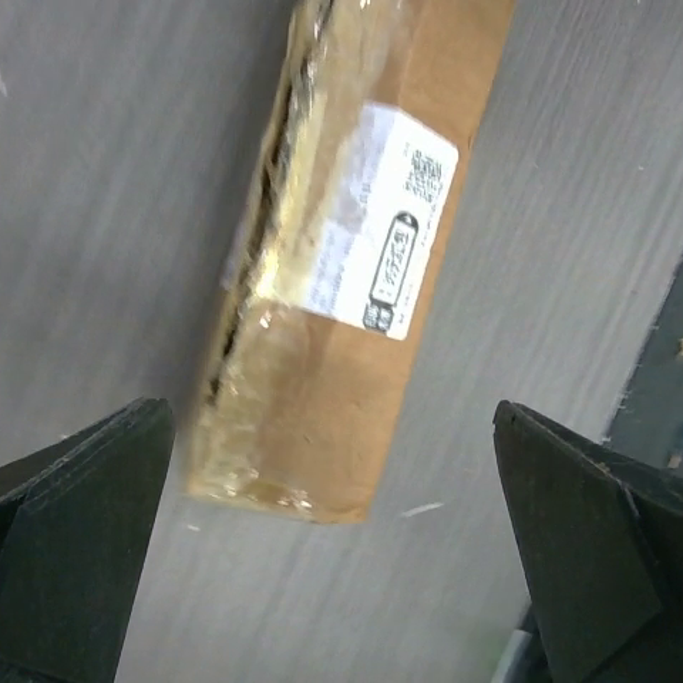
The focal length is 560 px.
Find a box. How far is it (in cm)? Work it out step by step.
Location: (386, 81)
Edge pixels: (244, 219), (438, 270)
Size in pixels = √((438 − 244)² + (270 − 219)²) = 201 px
Real size ≈ 7.5 cm
Depth = focal length × real size / size in pixels = 560 × 7.5 / 201 = 20.9 cm
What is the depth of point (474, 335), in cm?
31.2
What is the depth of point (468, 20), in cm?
20.6
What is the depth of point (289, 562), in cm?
29.3
